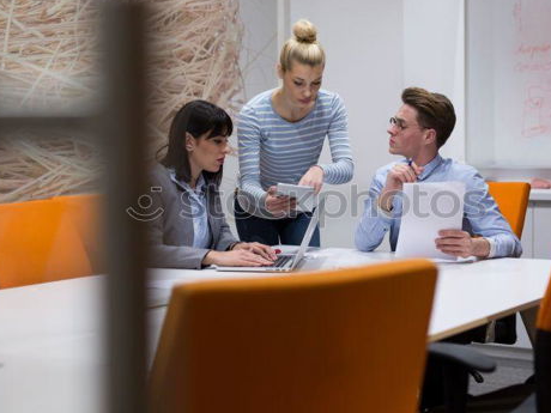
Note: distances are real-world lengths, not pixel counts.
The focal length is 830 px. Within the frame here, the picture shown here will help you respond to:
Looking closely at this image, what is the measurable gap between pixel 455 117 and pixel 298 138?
58 cm

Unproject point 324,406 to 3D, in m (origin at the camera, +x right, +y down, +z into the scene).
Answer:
(0.05, 0.20, 0.81)

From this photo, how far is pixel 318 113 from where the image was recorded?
7.93 feet

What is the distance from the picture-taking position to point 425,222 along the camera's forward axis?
1.83 metres

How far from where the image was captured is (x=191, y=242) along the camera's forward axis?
6.19ft

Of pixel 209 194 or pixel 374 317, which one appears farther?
pixel 209 194

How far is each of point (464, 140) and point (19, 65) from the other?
1.91m

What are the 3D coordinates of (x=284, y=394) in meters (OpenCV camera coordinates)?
(0.01, 0.18, 0.78)

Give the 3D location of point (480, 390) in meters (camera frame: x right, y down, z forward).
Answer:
(0.53, 0.48, 2.13)

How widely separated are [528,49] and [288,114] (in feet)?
3.66

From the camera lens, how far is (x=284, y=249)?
2034 mm

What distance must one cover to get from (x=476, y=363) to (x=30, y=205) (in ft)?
2.88

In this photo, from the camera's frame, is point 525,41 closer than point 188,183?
Yes

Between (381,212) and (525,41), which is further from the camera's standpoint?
(381,212)

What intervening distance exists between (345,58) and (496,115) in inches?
47.2

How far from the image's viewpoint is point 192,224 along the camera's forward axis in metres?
1.98

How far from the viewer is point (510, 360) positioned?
166cm

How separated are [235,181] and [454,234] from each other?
75 cm

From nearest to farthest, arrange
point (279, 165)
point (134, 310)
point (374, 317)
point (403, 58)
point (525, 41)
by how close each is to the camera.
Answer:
point (134, 310), point (374, 317), point (525, 41), point (279, 165), point (403, 58)

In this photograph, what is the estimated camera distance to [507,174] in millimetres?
2363

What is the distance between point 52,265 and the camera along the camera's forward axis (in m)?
1.64

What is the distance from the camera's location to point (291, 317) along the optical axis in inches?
29.2

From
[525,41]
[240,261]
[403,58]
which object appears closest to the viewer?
[525,41]
